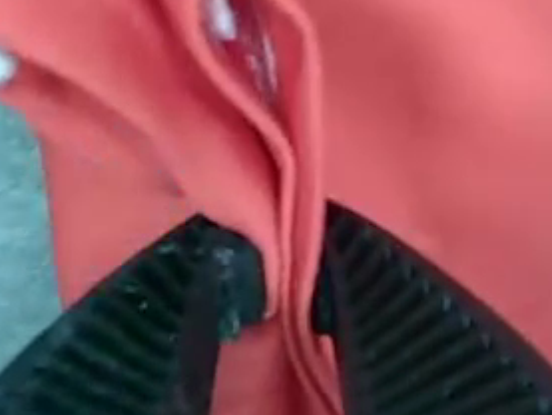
<question>Give the depth of pixel [449, 70] relative to the camera. (Unit: inches) Reply in plain English.</question>
<answer>Its depth is about 5.8 in.</answer>
<question>Is pixel [248, 272] located more distant from the camera compared to pixel [457, 406]?</question>
<answer>Yes</answer>
<question>Estimate depth: pixel [268, 184]. (Unit: inches) Reply in plain English.</question>
<answer>Close to 5.1 in.</answer>
<question>Hey, which is nearer the camera, pixel [12, 168] or pixel [295, 252]? Reply in plain English.</question>
<answer>The closer one is pixel [295, 252].</answer>
